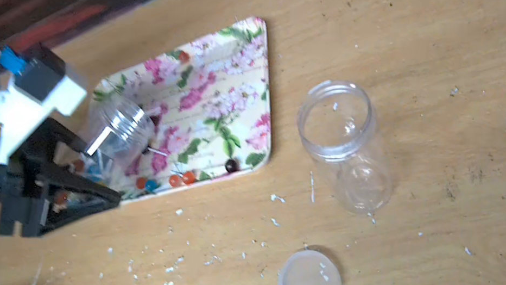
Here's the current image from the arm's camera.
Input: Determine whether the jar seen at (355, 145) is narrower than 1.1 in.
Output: No
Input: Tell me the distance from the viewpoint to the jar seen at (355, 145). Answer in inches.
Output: 9.3 in or so.
